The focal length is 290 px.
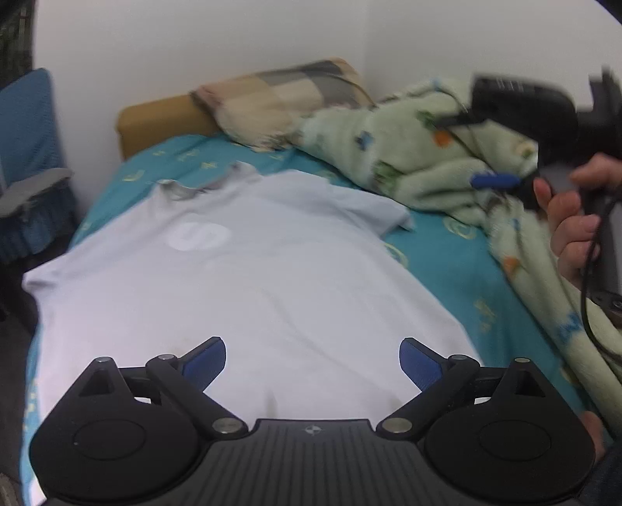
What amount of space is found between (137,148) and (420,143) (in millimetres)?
993

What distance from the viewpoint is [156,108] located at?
874mm

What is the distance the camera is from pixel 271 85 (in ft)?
2.947

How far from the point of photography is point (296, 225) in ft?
1.550

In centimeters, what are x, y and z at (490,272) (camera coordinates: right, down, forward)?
(29.1, 0.2, 41.5)

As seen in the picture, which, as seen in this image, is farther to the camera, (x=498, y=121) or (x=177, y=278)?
(x=177, y=278)

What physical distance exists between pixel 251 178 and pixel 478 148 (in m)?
0.466

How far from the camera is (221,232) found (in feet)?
1.403

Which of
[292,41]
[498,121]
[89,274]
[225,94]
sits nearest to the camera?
[498,121]

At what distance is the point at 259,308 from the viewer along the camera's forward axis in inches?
12.52

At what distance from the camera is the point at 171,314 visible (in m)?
0.304

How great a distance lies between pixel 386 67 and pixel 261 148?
2.356 feet

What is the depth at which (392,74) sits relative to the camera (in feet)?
3.288

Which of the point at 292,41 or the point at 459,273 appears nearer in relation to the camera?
the point at 459,273

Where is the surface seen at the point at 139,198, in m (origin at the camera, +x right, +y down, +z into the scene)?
(-0.390, -0.162, 0.549)

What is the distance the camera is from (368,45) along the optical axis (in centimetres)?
104.9

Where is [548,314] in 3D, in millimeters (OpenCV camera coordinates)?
(325, 60, 299)

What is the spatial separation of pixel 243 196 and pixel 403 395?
1.425ft

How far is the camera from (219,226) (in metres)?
0.442

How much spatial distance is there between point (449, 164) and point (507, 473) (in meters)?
0.563

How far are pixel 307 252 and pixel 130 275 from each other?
259 mm

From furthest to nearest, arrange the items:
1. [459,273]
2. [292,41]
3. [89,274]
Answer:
1. [292,41]
2. [459,273]
3. [89,274]

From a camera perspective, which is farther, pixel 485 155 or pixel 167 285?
pixel 485 155
